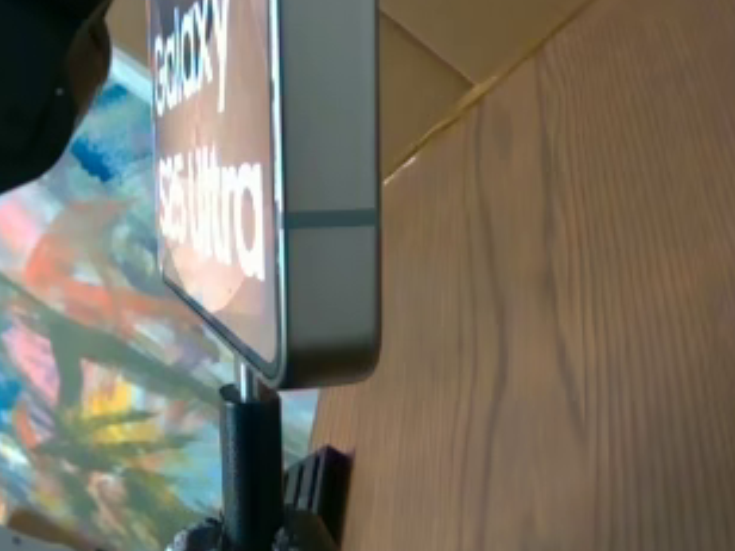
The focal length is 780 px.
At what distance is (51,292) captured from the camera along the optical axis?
3.514ft

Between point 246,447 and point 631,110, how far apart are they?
53.5 cm

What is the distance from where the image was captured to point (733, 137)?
474 mm

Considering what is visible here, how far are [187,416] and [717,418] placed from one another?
983 millimetres

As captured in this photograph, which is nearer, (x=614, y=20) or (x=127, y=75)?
(x=614, y=20)

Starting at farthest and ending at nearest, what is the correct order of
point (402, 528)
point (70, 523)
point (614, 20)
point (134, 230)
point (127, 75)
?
1. point (70, 523)
2. point (134, 230)
3. point (127, 75)
4. point (614, 20)
5. point (402, 528)

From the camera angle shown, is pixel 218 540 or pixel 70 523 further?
pixel 70 523

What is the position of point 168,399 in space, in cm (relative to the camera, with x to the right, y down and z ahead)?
(-32.1, 20.0, 120.9)

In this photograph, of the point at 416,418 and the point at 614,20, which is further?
the point at 614,20

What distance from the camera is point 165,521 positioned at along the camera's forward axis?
4.814 feet

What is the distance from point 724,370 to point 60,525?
1.492 m

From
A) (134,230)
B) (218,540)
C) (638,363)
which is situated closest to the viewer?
(218,540)

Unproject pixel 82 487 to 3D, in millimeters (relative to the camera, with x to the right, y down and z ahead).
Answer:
(-554, 415, 1430)

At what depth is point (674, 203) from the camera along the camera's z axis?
47.9 cm

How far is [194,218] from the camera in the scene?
0.097 metres

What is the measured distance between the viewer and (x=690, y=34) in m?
0.565

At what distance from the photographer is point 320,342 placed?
6.2 centimetres

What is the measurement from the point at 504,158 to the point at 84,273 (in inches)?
24.67

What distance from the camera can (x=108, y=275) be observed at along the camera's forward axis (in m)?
1.037

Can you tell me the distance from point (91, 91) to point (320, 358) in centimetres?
24.0

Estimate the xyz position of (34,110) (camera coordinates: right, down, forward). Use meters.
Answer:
(-0.101, -0.050, 0.222)

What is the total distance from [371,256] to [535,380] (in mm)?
435

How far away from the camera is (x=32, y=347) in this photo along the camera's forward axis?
3.802 feet
